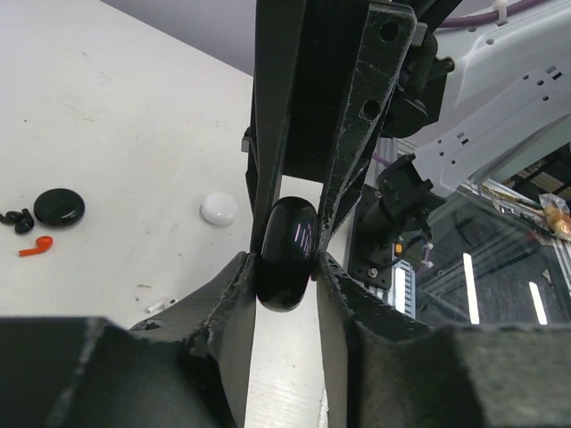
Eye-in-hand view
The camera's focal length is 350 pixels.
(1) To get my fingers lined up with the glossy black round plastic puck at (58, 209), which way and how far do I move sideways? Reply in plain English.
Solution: The arm's lateral step to align the jaws with the glossy black round plastic puck at (58, 209) is 10 in left.
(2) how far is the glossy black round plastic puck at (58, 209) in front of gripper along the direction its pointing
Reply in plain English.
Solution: In the pointing direction, the distance still to close between the jaws and the glossy black round plastic puck at (58, 209) is 7 in.
